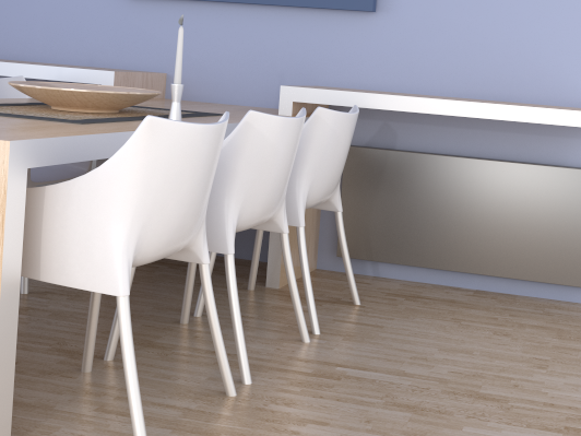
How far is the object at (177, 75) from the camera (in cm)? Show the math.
Opposite edges: (181, 16), (175, 121)
Physical size ≈ 33.7 cm
Apparent size = √((181 − 175)² + (121 − 16)²) = 105 px
Focal length ≈ 970 px
Distance = focal length × physical size ÷ apparent size = 970 × 33.7 ÷ 105 = 311.3 cm
